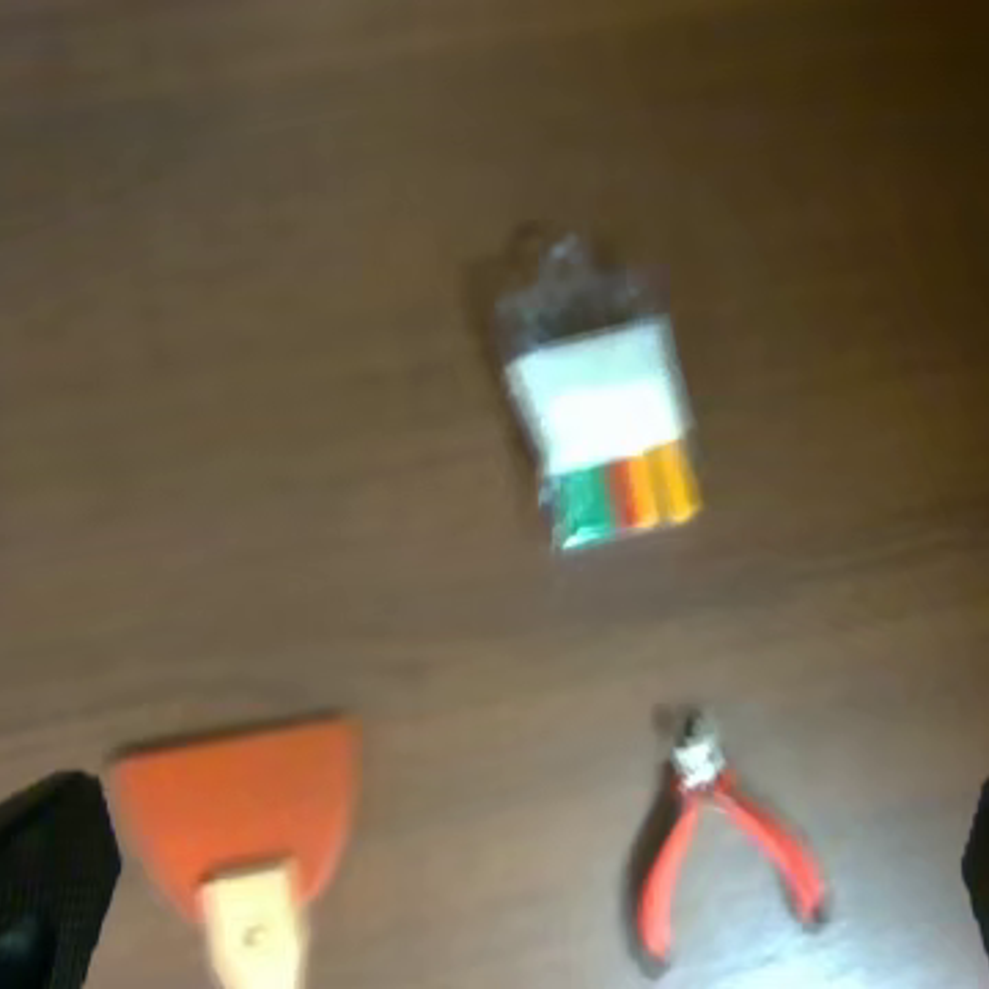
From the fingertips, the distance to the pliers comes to 12.2 in.
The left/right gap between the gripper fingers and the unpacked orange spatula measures 4.8 in left.
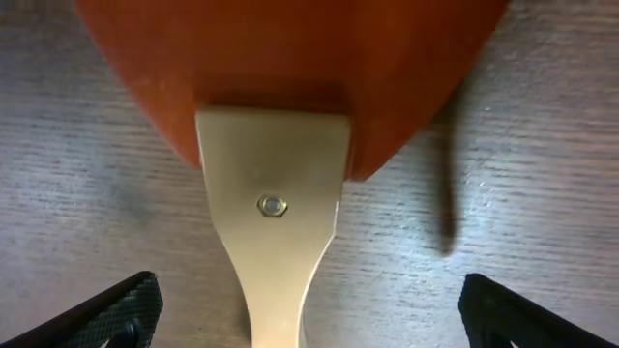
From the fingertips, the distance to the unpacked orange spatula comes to 2.4 in.
